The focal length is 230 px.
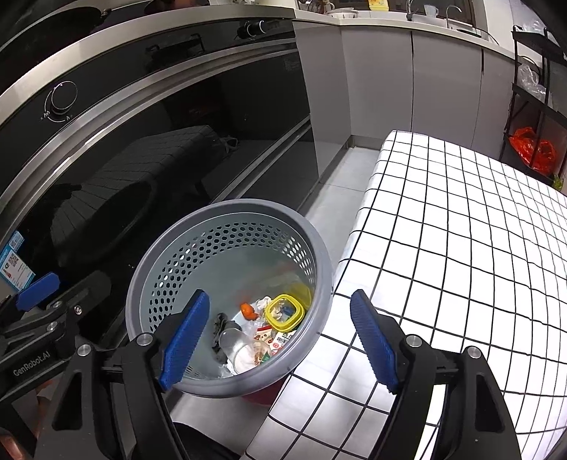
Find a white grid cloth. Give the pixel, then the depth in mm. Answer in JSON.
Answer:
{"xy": [464, 228], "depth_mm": 248}

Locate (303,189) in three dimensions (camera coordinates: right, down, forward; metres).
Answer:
(0.076, -0.154, 0.855)

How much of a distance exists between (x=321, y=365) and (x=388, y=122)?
122.7 cm

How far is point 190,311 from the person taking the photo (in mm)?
90

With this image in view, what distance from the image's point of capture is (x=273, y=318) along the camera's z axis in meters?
0.416

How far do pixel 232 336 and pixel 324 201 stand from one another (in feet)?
2.384

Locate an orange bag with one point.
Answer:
(534,150)

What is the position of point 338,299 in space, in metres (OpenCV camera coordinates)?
(0.058, 0.071, 0.224)

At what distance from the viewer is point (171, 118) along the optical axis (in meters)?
0.329

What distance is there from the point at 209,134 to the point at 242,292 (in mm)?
333

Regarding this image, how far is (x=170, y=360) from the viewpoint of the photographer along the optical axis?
62 millimetres

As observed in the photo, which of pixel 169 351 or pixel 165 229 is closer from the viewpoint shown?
pixel 169 351

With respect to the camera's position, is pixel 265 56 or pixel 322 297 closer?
pixel 322 297

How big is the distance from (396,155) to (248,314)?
44.8 centimetres

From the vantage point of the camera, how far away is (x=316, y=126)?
811 millimetres

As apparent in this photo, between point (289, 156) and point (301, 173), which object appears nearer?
point (289, 156)

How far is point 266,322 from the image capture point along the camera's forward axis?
1.400 feet

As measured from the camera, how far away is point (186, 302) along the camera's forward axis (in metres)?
0.352

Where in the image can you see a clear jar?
(238, 345)

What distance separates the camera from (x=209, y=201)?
0.469 metres
